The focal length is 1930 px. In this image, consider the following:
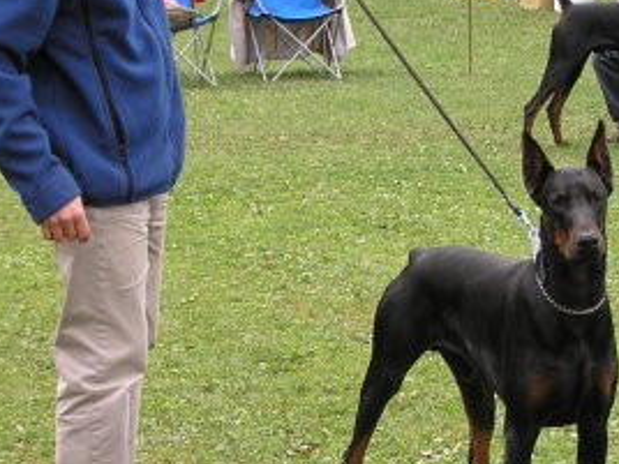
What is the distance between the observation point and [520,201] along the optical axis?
1035 centimetres

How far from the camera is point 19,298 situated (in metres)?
8.46

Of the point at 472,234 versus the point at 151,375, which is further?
the point at 472,234

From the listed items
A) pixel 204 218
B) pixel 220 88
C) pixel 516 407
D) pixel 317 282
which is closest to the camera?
pixel 516 407

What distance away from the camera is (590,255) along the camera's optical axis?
172 inches

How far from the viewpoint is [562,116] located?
1254 cm

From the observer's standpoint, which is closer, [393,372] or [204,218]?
[393,372]

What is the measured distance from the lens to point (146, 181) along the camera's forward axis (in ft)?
15.8

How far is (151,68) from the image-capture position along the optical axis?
4.80m

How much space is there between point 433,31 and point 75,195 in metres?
13.4

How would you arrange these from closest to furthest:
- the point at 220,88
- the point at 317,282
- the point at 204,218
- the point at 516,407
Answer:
the point at 516,407
the point at 317,282
the point at 204,218
the point at 220,88

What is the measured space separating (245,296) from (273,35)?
7.73 meters

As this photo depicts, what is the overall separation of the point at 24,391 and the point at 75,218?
8.56 ft

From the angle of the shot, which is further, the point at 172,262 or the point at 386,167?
the point at 386,167

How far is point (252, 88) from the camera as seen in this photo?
49.0ft

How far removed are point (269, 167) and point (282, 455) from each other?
210 inches

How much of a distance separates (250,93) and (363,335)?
288 inches

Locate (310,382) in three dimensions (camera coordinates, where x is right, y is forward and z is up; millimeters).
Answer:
(4, 6939, -540)

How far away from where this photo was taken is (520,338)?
4555 mm

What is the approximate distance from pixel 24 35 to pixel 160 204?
25.3 inches

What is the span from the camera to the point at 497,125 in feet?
41.1

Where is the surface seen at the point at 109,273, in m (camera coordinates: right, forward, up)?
(-0.49, 4.80, -0.10)

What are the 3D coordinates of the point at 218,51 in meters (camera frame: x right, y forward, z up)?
(-0.82, 17.51, 1.62)
